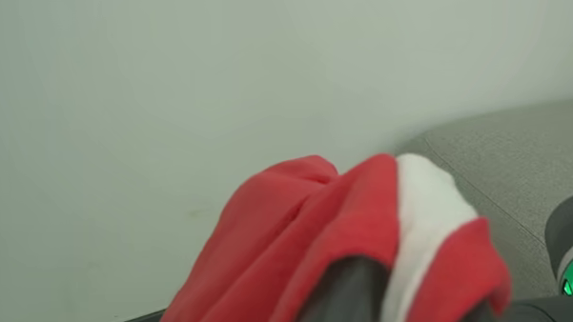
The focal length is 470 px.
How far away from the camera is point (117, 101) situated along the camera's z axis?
1.658 feet

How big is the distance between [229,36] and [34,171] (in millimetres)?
233

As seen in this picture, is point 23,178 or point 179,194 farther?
point 179,194

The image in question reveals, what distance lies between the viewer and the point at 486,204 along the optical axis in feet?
1.702

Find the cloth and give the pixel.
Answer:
(279, 252)

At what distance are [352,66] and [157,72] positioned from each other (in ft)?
0.767

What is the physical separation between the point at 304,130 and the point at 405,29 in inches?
7.59

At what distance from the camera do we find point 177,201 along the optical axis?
602 millimetres

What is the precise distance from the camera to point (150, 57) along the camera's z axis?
0.494m

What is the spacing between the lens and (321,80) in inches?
23.23

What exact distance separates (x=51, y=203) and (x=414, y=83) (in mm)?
468

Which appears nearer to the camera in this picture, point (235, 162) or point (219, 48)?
point (219, 48)

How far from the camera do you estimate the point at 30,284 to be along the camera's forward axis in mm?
578

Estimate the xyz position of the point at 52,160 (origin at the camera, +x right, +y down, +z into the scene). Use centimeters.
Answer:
(-22.7, -0.1, 51.2)

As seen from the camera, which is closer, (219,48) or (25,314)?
(219,48)

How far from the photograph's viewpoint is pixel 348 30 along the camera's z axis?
566 mm

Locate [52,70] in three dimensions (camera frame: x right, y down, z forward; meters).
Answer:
(-0.207, -0.083, 0.465)

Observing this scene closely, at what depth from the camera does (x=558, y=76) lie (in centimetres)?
79.3
